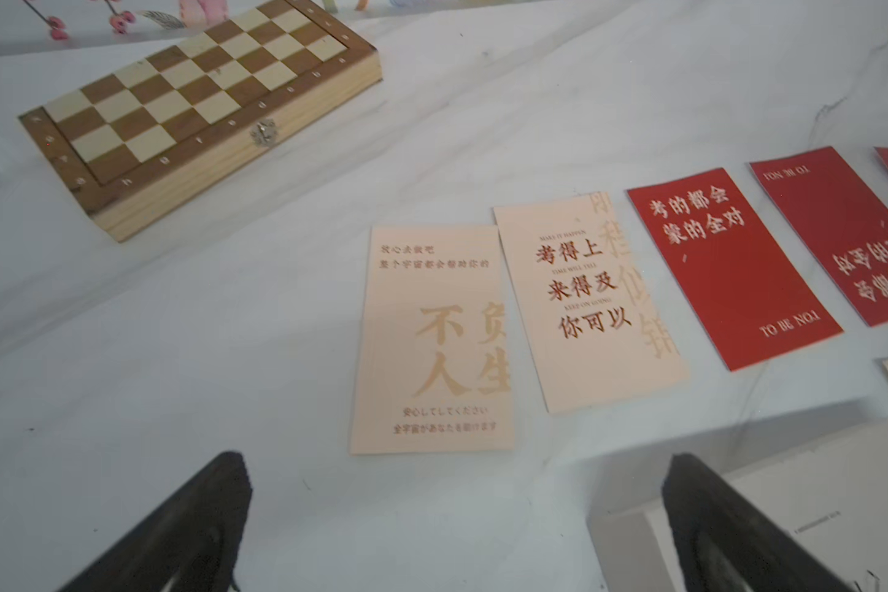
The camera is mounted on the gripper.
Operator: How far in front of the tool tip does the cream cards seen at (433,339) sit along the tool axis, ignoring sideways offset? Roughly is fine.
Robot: The cream cards seen at (433,339): 148 millimeters.
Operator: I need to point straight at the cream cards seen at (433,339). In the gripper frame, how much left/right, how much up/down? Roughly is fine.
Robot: To line the gripper up with the cream cards seen at (433,339) in its own frame, it should move 23 millimeters left and 80 millimeters down.
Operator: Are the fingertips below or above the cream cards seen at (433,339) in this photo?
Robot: In the photo, the fingertips are below the cream cards seen at (433,339).
